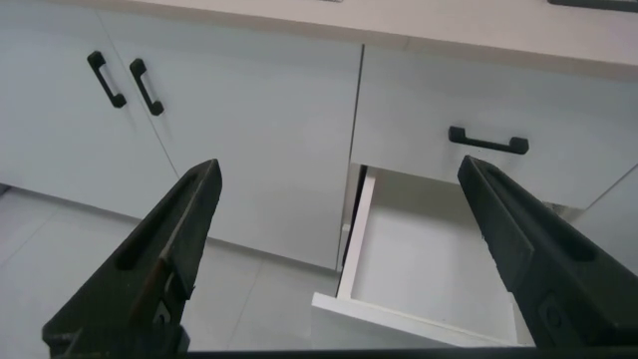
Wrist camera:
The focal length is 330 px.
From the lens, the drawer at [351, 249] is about 51.3 centimeters away.
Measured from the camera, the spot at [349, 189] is 63.2 centimeters away.
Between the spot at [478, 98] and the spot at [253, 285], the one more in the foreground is the spot at [478, 98].
